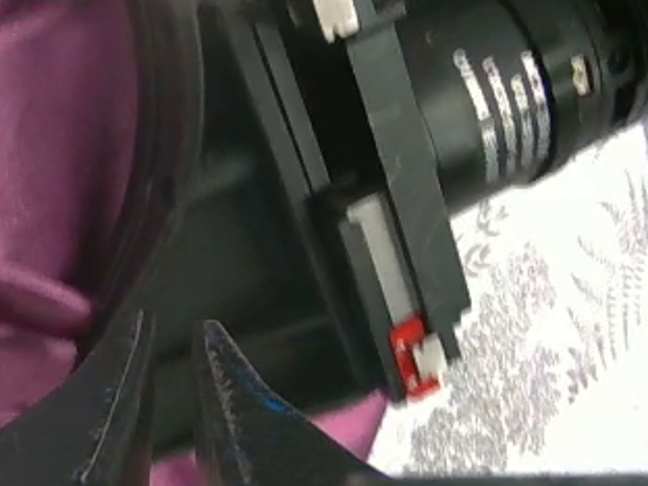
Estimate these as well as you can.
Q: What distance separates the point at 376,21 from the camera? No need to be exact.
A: 6 inches
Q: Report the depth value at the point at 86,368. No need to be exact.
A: 4 inches
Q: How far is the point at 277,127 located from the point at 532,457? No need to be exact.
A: 12 inches
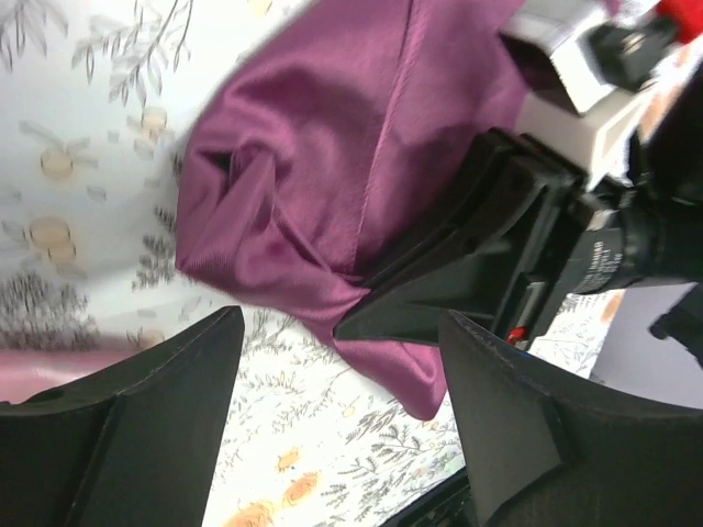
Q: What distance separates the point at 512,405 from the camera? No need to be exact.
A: 3 inches
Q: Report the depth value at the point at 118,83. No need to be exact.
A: 5 inches
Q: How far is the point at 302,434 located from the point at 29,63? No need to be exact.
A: 9 inches
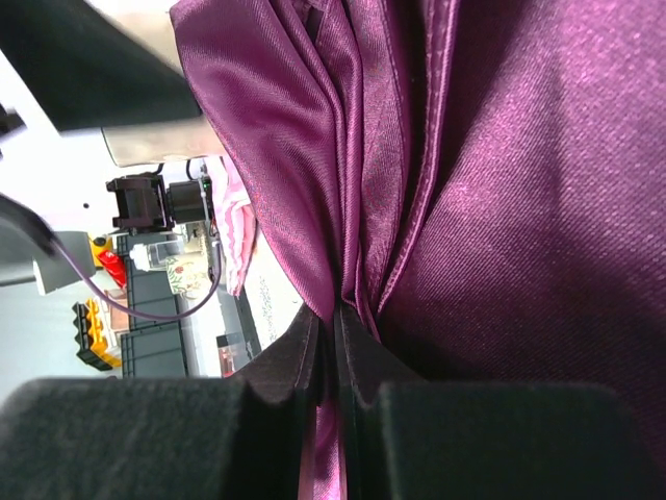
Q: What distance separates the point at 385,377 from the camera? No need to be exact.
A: 3 inches
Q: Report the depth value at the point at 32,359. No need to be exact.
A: 90 inches
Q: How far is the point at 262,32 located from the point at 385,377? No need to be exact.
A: 4 inches
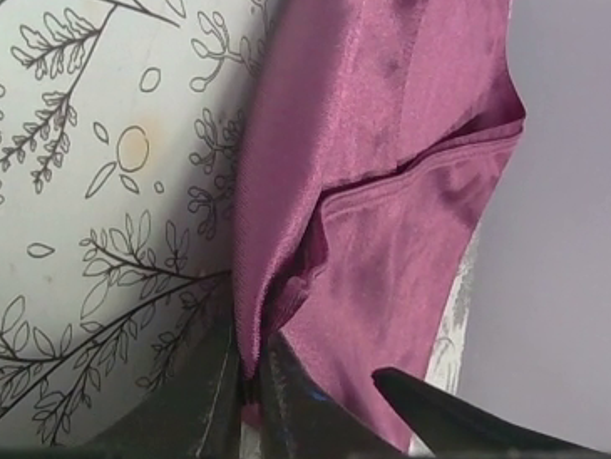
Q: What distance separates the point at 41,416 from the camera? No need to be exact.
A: 4 inches
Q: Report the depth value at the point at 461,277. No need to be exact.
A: 17 inches
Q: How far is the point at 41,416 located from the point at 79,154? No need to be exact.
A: 2 inches
